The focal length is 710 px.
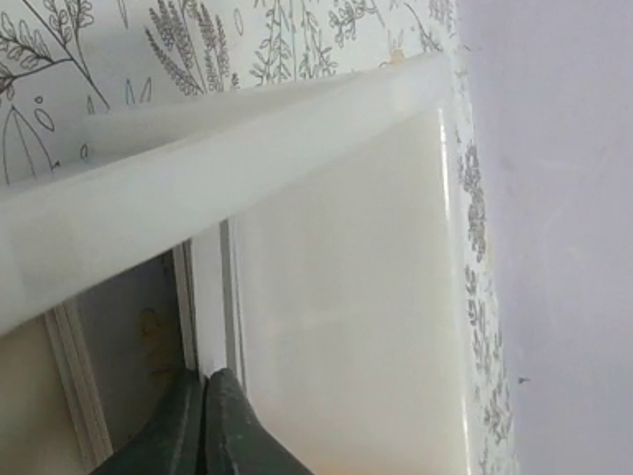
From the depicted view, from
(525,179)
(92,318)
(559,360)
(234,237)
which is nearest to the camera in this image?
(92,318)

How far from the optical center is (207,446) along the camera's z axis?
0.319 feet

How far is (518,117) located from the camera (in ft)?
1.64

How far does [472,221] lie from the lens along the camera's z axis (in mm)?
476

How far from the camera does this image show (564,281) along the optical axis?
1.801 ft

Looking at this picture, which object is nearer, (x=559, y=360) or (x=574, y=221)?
(x=574, y=221)

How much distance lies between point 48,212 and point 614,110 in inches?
18.10

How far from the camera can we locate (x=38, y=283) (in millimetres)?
68

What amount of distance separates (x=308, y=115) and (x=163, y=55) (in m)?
0.10

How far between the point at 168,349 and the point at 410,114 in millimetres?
80

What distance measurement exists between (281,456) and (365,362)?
0.276 ft

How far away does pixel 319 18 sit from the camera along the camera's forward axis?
11.29 inches

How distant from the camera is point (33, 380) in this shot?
148 millimetres

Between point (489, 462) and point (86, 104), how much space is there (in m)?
0.45

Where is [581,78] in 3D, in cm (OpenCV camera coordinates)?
(15.8, -9.6, 47.2)

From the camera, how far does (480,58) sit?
48.7cm

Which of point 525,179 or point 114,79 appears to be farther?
point 525,179

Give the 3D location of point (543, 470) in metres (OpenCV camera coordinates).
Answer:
(0.200, 0.209, 0.655)

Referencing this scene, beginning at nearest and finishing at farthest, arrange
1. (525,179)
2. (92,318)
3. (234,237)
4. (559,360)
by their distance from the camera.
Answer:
(92,318), (234,237), (525,179), (559,360)

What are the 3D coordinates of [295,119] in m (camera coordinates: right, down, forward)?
(-0.004, -0.018, 0.110)

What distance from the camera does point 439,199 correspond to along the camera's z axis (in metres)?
0.16

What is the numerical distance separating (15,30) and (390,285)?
102mm

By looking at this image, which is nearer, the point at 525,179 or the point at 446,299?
the point at 446,299
